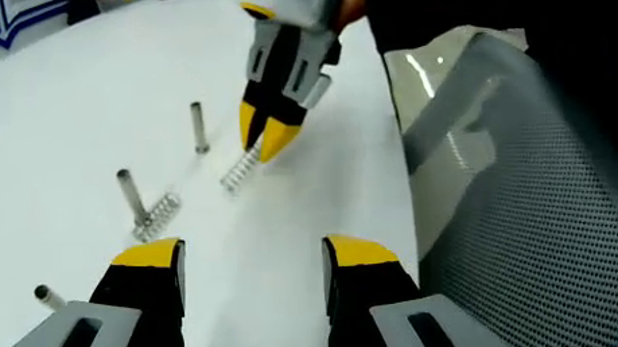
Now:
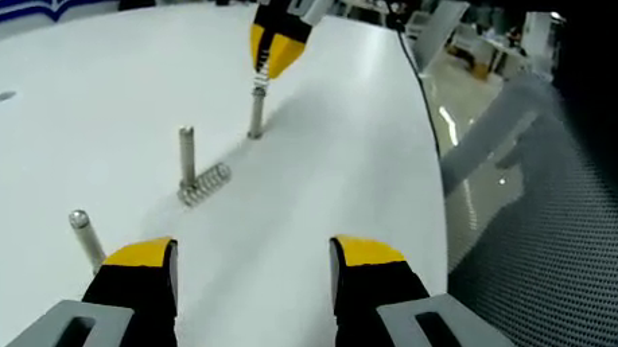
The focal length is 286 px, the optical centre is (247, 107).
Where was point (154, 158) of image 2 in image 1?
[109, 195]
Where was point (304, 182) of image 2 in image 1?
[258, 192]
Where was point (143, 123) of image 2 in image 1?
[95, 157]
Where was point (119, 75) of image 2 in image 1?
[68, 106]
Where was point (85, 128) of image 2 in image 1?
[44, 175]
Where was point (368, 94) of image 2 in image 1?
hidden
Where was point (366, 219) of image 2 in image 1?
[325, 223]
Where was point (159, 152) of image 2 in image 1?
[113, 188]
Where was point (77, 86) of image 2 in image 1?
[31, 128]
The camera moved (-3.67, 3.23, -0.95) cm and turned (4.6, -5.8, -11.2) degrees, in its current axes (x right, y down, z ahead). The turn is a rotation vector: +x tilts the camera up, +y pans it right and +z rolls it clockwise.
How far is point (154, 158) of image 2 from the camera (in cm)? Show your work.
Match in image 1: (109, 195)
Lens distortion: too large to triangulate
Depth ≈ 27.0 cm
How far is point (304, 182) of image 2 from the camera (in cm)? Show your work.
Match in image 1: (258, 192)
Lens distortion: small
With the camera's turn undone = (258, 192) rotated by (-4.6, 5.8, 11.2) degrees = (268, 222)
Parallax in y = 222 - 182 = 40 px
Pixels from centre = 222 - 107 = 115 px
Depth = (focal length * move down - pixels from centre * move ahead) / parallax = (286 * 3.23 - 115 * (-0.95)) / 40 = (923.78 - (-109.25)) / 40 = 1033.03 / 40 = 25.8 cm
